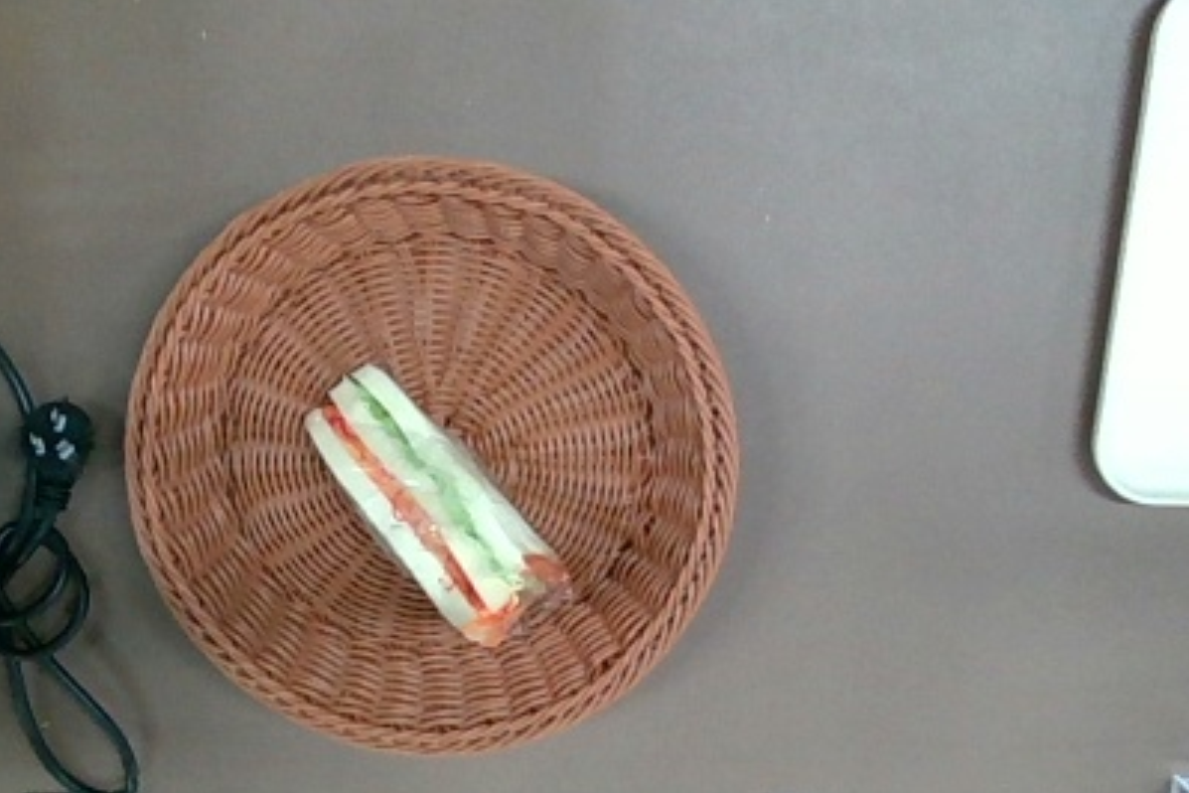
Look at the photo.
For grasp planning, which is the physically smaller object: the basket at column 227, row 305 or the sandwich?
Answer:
The sandwich
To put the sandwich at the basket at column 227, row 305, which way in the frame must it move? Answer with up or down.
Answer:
Up
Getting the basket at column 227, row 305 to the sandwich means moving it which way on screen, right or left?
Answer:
Right
